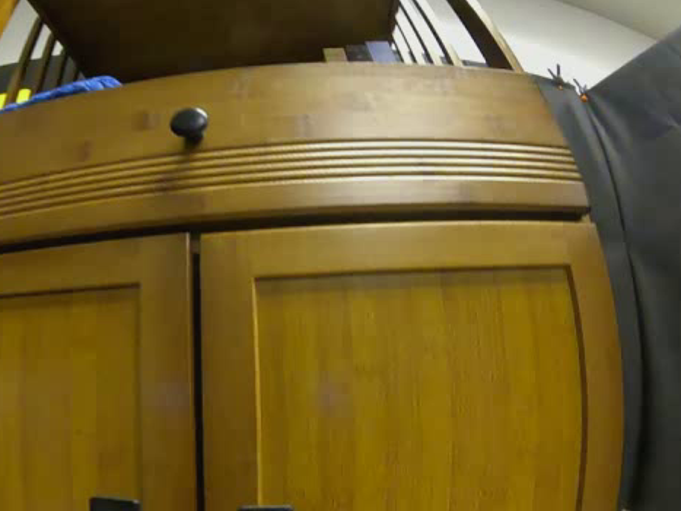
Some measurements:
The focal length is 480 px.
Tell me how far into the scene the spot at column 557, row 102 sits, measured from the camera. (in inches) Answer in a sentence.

The estimated depth of the spot at column 557, row 102 from the camera is 45.8 in.

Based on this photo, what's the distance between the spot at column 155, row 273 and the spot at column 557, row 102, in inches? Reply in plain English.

Straight-line distance, the spot at column 155, row 273 to the spot at column 557, row 102: 49.9 in.

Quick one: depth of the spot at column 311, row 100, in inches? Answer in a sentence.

The range from the camera to the spot at column 311, row 100 is 13.2 in.

